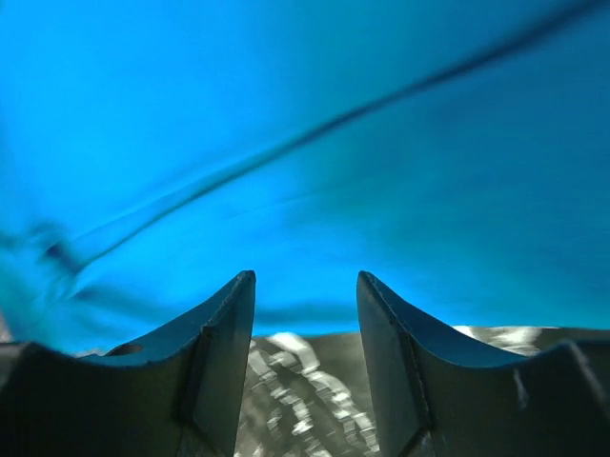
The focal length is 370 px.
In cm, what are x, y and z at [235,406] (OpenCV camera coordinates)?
(-2.2, 5.2, 11.2)

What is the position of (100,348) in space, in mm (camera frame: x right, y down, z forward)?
(-229, 128, 407)

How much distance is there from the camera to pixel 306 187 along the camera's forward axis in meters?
0.167

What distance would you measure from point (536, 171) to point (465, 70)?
40 millimetres

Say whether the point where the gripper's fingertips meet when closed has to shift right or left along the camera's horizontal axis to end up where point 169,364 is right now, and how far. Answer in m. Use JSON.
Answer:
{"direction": "left", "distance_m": 0.021}

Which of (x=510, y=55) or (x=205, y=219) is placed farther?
(x=205, y=219)

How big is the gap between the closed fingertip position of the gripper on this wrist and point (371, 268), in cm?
4.1

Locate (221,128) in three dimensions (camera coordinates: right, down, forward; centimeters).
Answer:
(-3.9, -4.7, 16.9)

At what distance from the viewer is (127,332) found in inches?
13.81

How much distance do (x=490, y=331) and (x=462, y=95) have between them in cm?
10.6

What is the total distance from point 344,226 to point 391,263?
2.7 centimetres

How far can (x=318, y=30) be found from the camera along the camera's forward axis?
128mm

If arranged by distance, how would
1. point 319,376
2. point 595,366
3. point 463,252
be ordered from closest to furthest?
point 595,366 → point 463,252 → point 319,376

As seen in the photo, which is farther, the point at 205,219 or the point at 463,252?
the point at 205,219

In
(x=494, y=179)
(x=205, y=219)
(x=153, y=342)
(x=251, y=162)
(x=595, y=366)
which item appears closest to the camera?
(x=595, y=366)

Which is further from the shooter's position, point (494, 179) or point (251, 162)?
point (251, 162)

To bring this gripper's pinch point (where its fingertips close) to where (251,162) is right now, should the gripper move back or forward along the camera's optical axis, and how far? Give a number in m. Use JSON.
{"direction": "forward", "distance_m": 0.023}

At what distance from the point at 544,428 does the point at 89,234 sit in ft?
1.008

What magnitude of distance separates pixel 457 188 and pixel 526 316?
0.064 metres

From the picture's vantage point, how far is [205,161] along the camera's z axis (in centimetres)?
18.4

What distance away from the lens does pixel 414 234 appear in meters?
0.155

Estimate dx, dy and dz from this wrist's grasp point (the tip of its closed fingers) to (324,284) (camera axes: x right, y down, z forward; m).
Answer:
(0.010, 0.008, 0.047)

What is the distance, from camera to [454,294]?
16.3 cm

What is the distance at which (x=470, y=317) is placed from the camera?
16.6 centimetres

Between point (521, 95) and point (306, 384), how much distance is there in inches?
8.71

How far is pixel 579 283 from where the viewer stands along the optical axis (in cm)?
13.5

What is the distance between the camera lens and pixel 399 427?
0.271 feet
